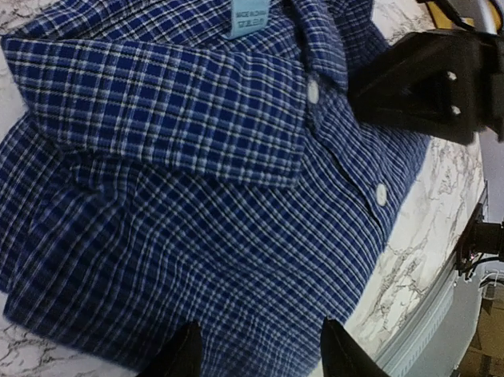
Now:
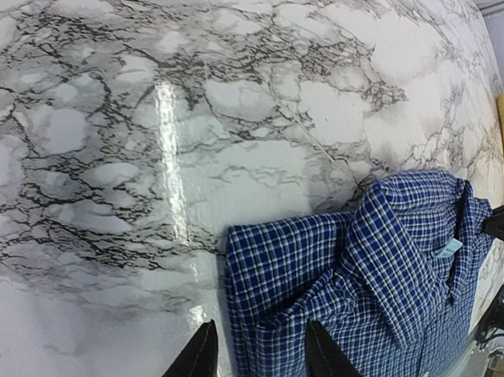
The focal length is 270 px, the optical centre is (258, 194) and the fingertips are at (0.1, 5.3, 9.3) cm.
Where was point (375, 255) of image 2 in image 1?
[96, 114]
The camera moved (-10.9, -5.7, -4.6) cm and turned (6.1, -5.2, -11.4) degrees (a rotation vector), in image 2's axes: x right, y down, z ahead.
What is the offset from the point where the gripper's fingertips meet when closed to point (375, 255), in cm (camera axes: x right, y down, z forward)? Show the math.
In image 1: (96, 114)
Lens distortion: too large to triangulate
Depth ≈ 13.0 cm
Right of the camera ≈ 6.1 cm
Down from the camera ≈ 3.2 cm
Offset = (right, down, depth) − fingertips = (6.1, 3.2, 13.0) − (0.1, 5.3, 9.3) = (6.0, -2.1, 3.7) cm
Between the fingers? no
